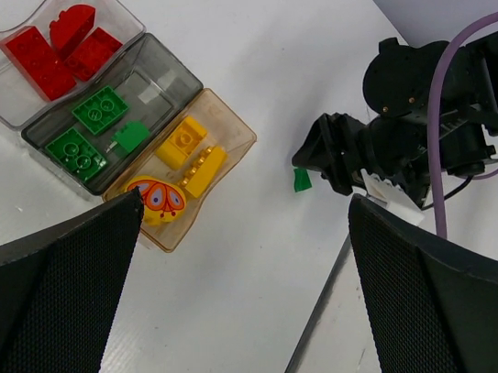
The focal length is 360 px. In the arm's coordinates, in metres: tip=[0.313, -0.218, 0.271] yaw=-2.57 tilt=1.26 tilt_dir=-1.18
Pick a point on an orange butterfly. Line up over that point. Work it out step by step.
Orange butterfly: at (155, 197)
Spot straight below the gripper: (124, 243)
Gap right in the image ≈ 0.018 m
Gap up in the image ≈ 0.044 m
Image right, in the arm's axes = (cos(yaw), sin(yaw)) = (cos(-2.57), sin(-2.57)) = (-0.841, -0.541)
Image up, in the arm's axes = (-sin(yaw), cos(yaw)) = (0.541, -0.841)
Move = gap right × image right + gap up × image up = 0.018 × (-0.841, -0.541) + 0.044 × (0.541, -0.841) = (0.009, -0.047) m
New position = tip + move = (0.313, -0.218) + (0.009, -0.047) = (0.322, -0.265) m
Distance to move = √(0.009² + (-0.047)²) = 0.048 m
Lined up already (within 0.02 m)? 0.048 ≥ 0.02, so no
